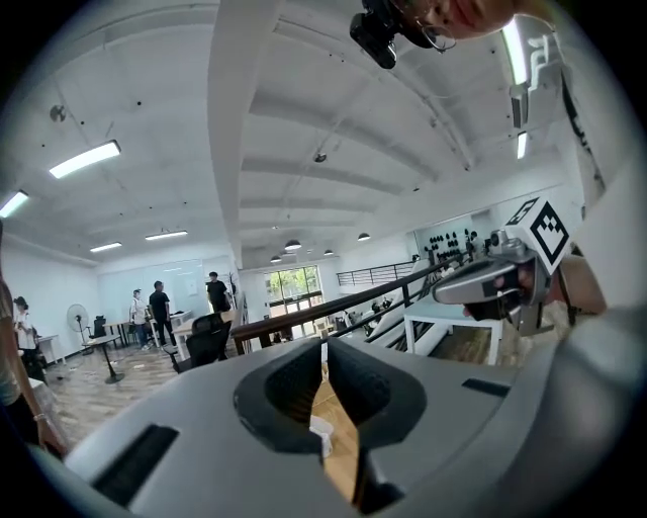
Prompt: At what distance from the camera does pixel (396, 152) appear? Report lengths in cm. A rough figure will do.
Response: about 299cm

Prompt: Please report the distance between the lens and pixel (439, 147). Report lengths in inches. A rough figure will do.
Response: about 108in

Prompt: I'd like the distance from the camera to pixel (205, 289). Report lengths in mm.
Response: about 4303mm

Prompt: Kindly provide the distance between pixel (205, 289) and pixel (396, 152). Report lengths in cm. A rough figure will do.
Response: about 679cm

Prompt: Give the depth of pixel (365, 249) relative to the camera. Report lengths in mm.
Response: about 7366mm

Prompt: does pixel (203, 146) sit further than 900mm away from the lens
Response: yes

